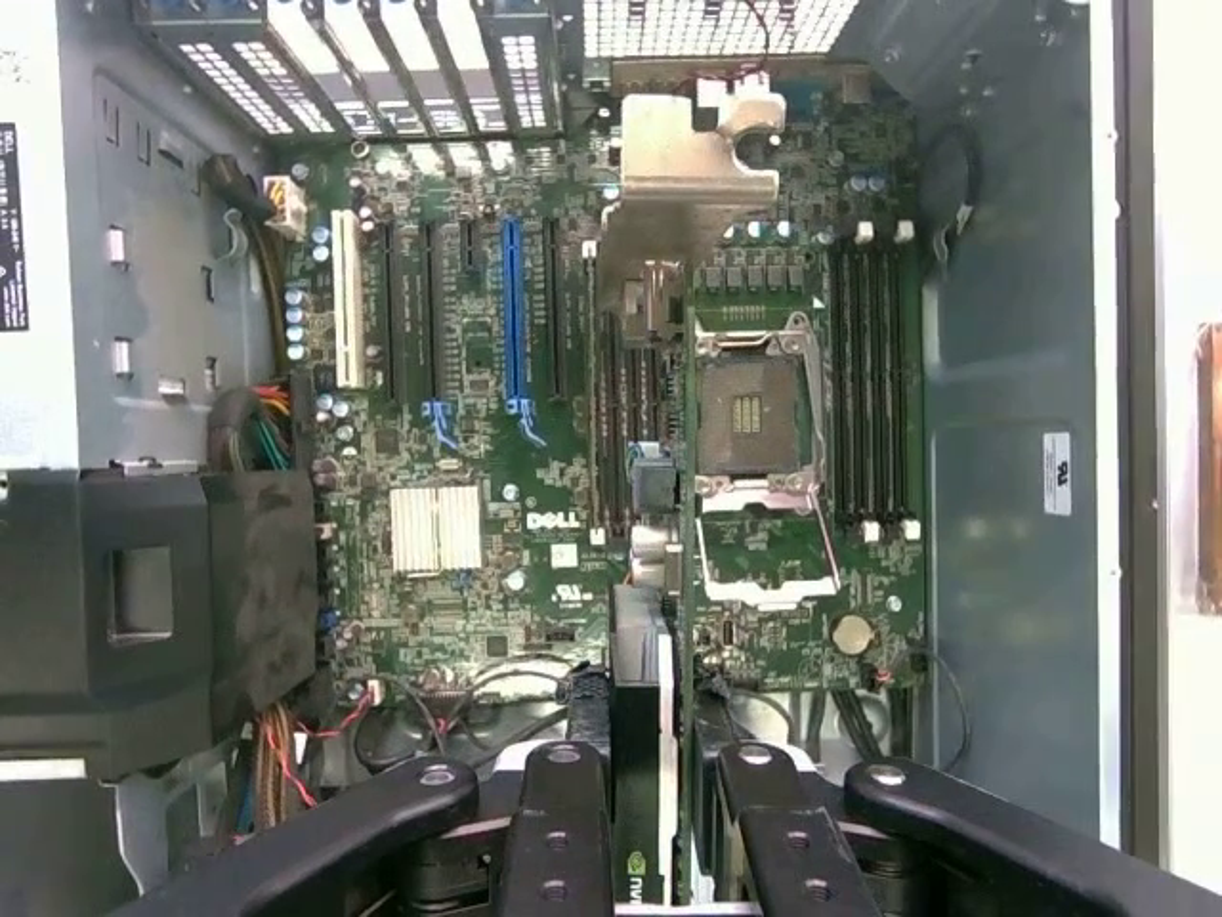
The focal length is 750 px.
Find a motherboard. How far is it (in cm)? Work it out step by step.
Pixel: (499, 447)
Edges: (293, 400), (919, 383)
Size in pixels = √((919 − 293)² + (400 − 383)²) = 626 px
True size ≈ 31.2 cm
Distance from the camera = focal length × true size / size in pixels = 750 × 31.2 / 626 = 37.4 cm
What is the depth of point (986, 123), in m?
0.316
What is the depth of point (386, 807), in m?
0.090
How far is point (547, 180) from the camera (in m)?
0.378
